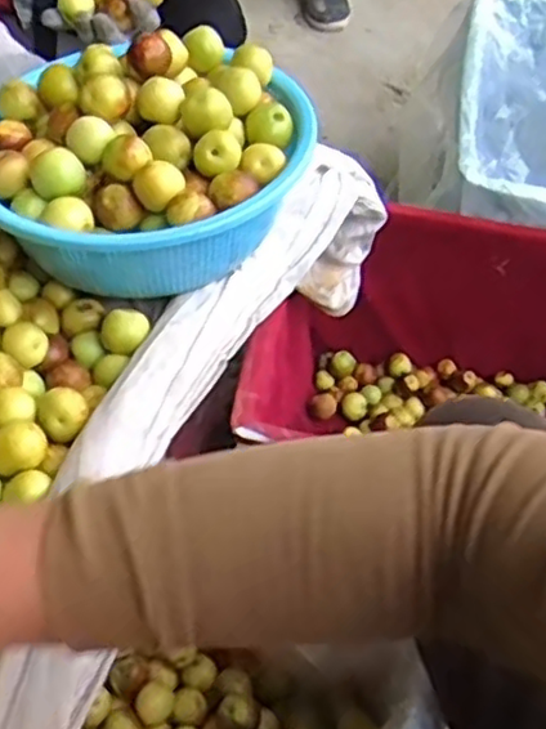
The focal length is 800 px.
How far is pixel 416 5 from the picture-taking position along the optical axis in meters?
1.72

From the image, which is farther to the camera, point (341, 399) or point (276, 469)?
point (341, 399)

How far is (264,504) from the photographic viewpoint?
1.007 feet

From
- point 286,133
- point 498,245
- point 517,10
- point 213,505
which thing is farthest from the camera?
point 517,10

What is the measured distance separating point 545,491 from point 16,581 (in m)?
0.20

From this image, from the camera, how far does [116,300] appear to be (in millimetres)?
614

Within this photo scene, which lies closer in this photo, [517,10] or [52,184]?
[52,184]

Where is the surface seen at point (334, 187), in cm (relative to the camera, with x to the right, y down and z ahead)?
(5.3, -15.5, 69.7)

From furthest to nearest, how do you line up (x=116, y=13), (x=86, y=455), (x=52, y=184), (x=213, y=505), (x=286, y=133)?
1. (x=116, y=13)
2. (x=286, y=133)
3. (x=52, y=184)
4. (x=86, y=455)
5. (x=213, y=505)

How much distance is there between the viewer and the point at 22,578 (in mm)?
308

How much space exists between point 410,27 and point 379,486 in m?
1.59

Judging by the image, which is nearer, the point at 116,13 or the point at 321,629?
the point at 321,629

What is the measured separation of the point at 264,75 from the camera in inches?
25.06

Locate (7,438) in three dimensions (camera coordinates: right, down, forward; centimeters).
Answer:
(-16.3, 4.6, 48.6)

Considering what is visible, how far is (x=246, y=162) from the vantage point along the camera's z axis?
1.894ft

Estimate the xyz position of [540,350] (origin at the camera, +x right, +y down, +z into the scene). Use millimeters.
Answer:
(340, -18, 1036)

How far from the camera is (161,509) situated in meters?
0.31

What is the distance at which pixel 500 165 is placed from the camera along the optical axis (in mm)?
1279

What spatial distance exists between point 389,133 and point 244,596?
4.534ft

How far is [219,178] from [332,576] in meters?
0.33

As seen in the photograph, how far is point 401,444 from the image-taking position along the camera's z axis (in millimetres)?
315

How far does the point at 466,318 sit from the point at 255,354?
371 mm

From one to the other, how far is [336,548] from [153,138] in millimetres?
373
